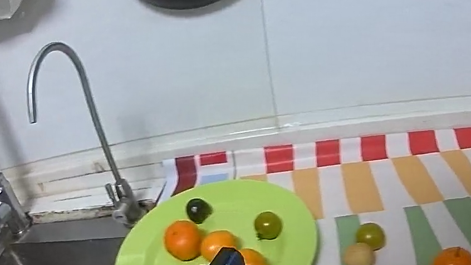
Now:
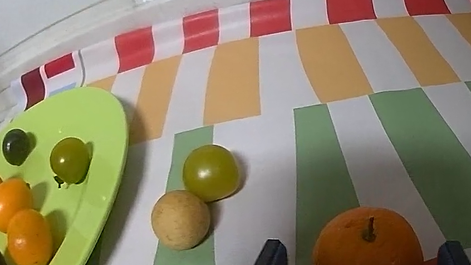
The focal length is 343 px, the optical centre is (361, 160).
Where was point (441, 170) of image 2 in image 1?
out of view
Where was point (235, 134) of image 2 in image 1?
[373, 220]
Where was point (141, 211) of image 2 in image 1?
[325, 256]
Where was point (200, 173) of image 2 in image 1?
[367, 236]
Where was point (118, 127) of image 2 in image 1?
[300, 209]
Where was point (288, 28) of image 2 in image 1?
[386, 156]
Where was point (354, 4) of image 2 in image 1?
[425, 141]
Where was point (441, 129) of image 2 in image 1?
out of view
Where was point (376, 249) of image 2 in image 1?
[460, 260]
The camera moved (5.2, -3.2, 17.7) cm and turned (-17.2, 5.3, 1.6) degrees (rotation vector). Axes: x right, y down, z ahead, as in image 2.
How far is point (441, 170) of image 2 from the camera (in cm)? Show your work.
In image 1: out of view, so can't triangulate
Estimated depth ≈ 17.3 cm
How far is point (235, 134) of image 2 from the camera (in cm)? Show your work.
In image 1: (373, 220)
Lens distortion: too large to triangulate
Estimated depth ≈ 19.1 cm
